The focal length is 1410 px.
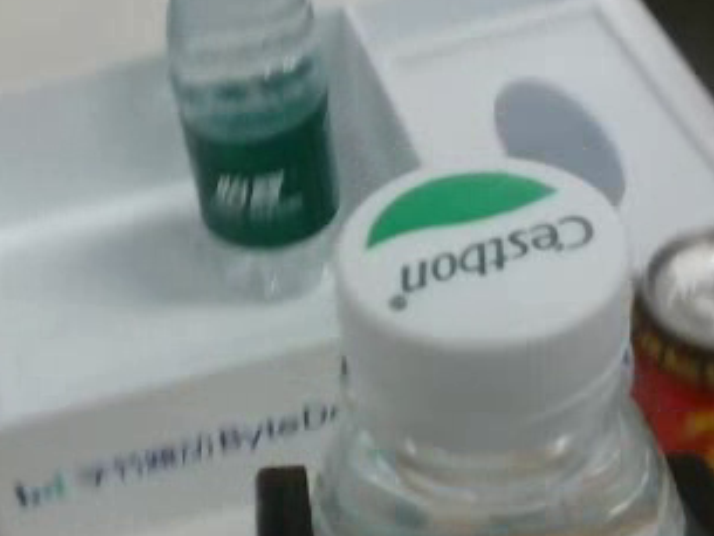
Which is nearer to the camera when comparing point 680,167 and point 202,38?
point 202,38

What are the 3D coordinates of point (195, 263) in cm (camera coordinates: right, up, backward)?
(-7.2, 0.2, -63.0)

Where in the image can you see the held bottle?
(502,492)

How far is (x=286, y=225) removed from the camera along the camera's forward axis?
0.58 meters

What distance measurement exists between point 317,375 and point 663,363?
121 mm

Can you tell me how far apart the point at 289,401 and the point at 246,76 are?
0.12m

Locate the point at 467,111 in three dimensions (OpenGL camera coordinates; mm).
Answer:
(48, 69, -640)

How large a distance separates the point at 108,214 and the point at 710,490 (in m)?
0.50

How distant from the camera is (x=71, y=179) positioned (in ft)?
2.12

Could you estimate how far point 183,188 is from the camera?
665mm

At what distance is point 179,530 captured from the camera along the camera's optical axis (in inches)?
20.76

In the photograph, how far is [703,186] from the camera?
0.61 meters

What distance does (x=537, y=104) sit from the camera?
648mm

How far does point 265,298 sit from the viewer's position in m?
0.61

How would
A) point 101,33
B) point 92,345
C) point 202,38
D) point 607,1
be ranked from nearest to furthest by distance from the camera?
point 202,38 → point 92,345 → point 607,1 → point 101,33

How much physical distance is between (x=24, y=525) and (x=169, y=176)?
0.21 meters

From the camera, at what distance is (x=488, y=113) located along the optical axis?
2.080 ft
